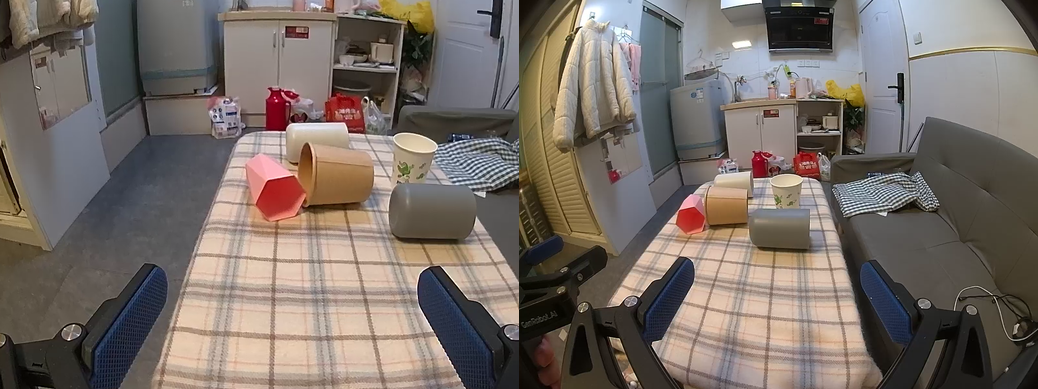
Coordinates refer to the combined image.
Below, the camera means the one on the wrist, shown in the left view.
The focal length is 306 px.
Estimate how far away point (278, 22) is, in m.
1.749
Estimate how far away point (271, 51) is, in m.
1.838
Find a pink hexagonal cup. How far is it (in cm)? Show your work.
Pixel: (275, 188)
Edge pixels: (251, 199), (293, 174)
Apparent size = √((293 - 251)² + (199 - 174)²) = 49 px
Actual size ≈ 6.2 cm
Distance from the camera = focal length · actual size / apparent size = 306 · 6.2 / 49 = 38.7 cm
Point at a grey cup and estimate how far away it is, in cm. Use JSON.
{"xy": [432, 211], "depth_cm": 33.7}
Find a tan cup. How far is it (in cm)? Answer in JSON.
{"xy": [337, 174], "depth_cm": 38.8}
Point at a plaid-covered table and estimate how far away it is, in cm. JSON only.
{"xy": [328, 312], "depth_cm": 27.6}
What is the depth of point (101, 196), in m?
1.316
